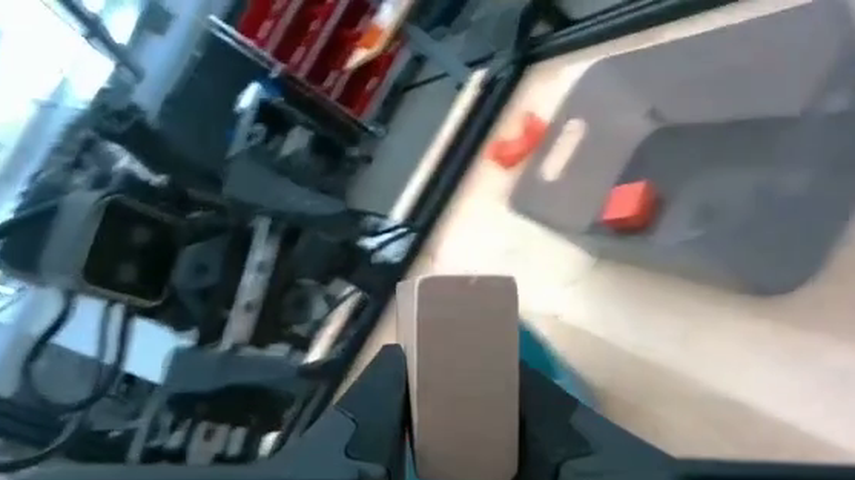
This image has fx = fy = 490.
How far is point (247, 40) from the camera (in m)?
3.396
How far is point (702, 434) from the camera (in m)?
0.269
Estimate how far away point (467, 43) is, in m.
3.080
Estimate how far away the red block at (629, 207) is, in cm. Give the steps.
Actual span ≈ 3.7 cm
Edges: (625, 184), (633, 231)
Span in pixels = sqrt((633 - 625)^2 + (231 - 184)^2) = 48 px
Distance = focal length * actual span / span in pixels = 490 * 3.7 / 48 = 37.8 cm
